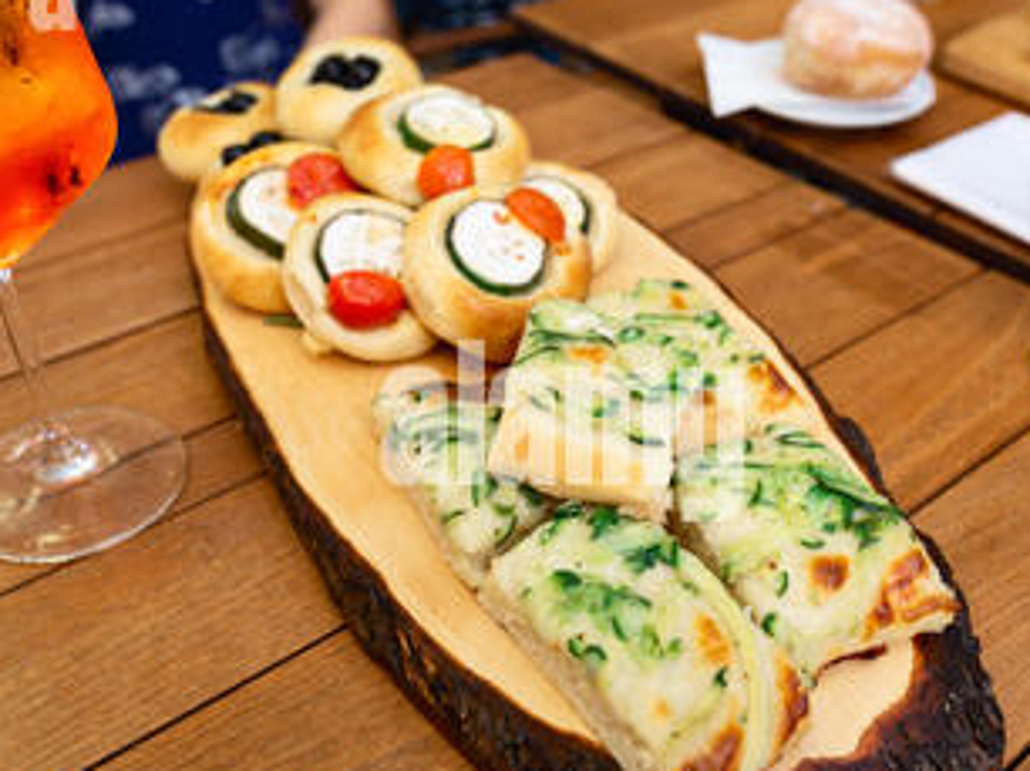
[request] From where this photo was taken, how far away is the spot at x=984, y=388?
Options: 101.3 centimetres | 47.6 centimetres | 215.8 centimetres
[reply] 47.6 centimetres
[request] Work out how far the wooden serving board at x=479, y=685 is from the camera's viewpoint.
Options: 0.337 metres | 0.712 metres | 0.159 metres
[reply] 0.337 metres
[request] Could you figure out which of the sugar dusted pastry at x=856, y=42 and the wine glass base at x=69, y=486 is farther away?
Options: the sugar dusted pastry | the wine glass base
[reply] the sugar dusted pastry
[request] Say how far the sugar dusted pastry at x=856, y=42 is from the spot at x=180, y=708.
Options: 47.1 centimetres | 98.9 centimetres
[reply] 47.1 centimetres
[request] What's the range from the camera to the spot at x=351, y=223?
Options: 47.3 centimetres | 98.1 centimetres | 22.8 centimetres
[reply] 47.3 centimetres
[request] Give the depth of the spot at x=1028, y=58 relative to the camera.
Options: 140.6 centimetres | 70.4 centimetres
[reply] 70.4 centimetres
